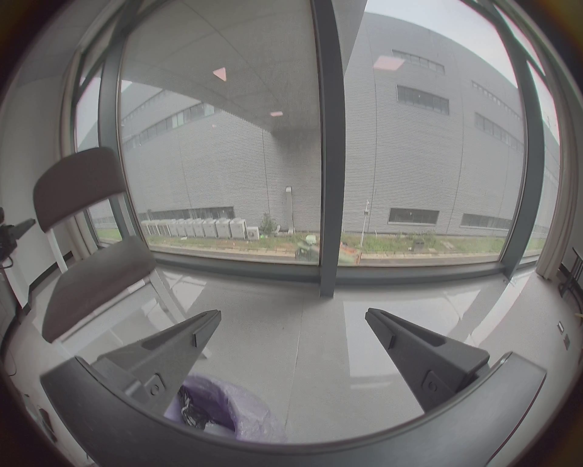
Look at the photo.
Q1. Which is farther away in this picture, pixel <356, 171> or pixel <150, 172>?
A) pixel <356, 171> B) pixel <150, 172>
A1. B)

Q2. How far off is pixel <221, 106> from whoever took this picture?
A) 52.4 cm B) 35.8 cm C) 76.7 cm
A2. A)

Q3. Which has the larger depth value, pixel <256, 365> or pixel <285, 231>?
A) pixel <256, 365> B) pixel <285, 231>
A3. B)

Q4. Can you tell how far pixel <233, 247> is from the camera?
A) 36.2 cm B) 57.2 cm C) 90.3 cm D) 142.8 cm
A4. C)

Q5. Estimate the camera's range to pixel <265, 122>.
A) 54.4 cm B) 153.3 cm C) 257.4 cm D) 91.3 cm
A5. A)

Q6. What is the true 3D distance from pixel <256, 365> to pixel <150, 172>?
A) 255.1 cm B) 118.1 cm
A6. B)

